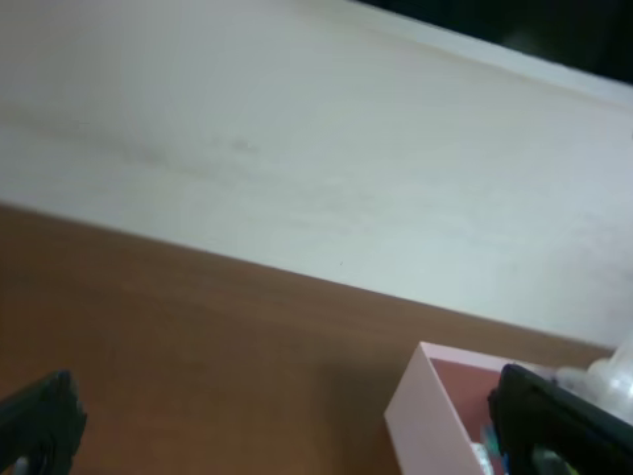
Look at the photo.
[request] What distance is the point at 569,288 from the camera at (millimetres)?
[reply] Roughly 714 mm from the viewpoint.
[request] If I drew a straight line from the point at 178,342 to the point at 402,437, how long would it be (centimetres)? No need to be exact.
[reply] roughly 23 cm
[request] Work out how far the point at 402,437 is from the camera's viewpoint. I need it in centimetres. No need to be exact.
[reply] It's roughly 38 cm from the lens.
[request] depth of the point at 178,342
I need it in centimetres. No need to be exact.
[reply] Estimated at 43 cm.
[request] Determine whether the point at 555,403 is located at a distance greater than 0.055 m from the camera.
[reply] yes
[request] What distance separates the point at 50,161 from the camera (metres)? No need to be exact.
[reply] 0.58 m, roughly.
